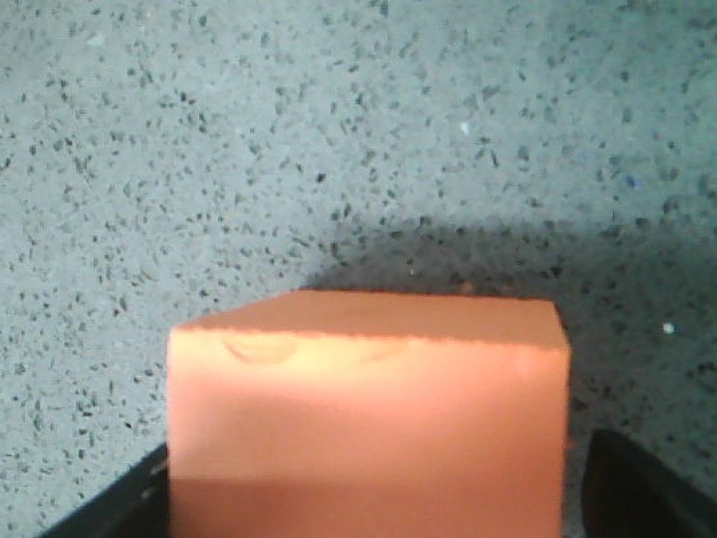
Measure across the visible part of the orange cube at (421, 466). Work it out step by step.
True size ≈ 5.8 cm
Endpoints: (170, 466), (563, 466)
Size in the image = 563 - 170 = 393 px
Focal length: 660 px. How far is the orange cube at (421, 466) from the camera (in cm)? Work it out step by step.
Distance = focal length · true size / size in the image = 660 · 5.8 / 393 = 9.7 cm
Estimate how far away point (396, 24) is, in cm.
14.8
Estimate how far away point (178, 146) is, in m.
0.160
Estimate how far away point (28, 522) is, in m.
0.178
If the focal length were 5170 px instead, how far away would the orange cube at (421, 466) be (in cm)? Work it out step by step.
Distance = focal length · true size / size in the image = 5170 · 5.8 / 393 = 76.3 cm
